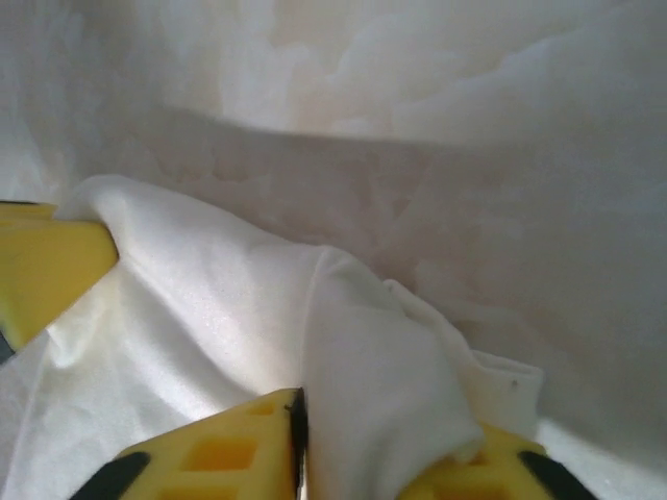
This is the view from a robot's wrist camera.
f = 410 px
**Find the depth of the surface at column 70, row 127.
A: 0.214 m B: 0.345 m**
A: 0.214 m

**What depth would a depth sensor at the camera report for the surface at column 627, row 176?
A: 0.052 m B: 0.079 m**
B: 0.079 m

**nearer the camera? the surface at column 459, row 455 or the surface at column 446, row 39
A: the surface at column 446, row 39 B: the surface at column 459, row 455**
B: the surface at column 459, row 455

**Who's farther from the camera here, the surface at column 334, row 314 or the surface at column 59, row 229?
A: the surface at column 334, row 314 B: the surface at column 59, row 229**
B: the surface at column 59, row 229

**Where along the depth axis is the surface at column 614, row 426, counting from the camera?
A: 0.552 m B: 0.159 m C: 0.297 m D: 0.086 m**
D: 0.086 m

